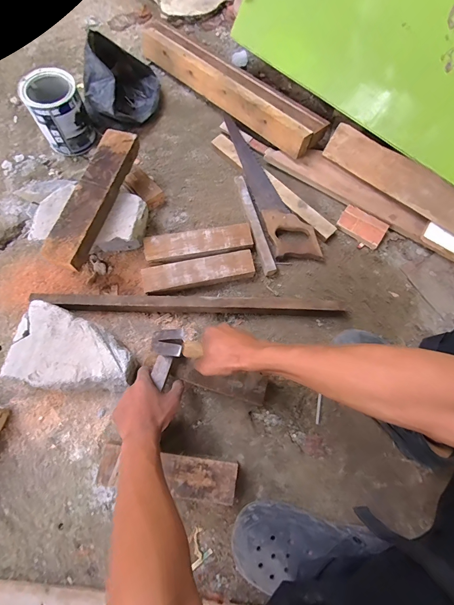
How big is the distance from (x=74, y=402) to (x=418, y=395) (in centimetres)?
54.0

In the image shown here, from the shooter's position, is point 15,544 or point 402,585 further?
point 15,544

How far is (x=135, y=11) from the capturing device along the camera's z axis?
87.9 cm

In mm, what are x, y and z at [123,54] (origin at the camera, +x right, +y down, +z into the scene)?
(-246, -593, 736)

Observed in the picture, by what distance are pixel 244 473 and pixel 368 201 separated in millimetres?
615

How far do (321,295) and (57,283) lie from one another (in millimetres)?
543

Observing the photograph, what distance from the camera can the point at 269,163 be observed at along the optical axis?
0.717m

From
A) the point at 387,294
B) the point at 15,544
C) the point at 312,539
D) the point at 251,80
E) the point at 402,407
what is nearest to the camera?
the point at 402,407

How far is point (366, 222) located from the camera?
66.4 cm

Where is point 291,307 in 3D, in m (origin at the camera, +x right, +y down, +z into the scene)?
(0.125, 0.010, 0.592)

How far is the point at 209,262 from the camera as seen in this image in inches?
24.29

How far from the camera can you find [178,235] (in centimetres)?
63.1

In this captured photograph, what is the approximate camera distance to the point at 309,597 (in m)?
0.369

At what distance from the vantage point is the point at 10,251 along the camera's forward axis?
67.4 centimetres

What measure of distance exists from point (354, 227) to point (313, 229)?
3.60 inches

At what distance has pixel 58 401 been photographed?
1.834ft

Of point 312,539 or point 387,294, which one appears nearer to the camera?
point 312,539

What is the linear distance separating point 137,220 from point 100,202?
7.1cm

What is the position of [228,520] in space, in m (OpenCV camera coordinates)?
(0.002, 0.368, 0.520)

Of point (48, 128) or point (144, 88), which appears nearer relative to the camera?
point (48, 128)

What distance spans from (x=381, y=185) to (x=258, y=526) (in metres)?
0.697

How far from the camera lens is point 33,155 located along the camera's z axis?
2.410 feet

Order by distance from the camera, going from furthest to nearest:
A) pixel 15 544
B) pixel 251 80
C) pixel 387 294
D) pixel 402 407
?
pixel 251 80 → pixel 387 294 → pixel 15 544 → pixel 402 407
